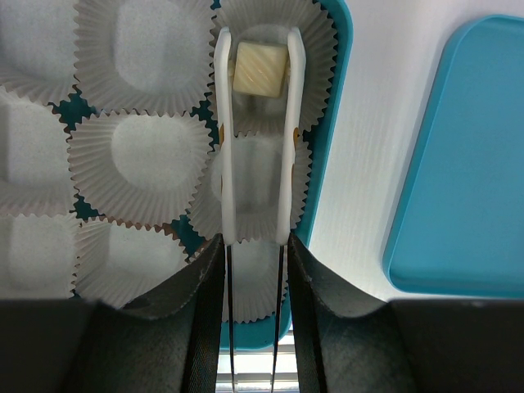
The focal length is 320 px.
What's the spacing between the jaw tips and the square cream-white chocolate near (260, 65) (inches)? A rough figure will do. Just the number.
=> 3
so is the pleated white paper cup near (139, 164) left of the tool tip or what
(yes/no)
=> Yes
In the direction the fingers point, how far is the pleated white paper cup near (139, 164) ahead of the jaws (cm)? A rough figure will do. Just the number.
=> 4
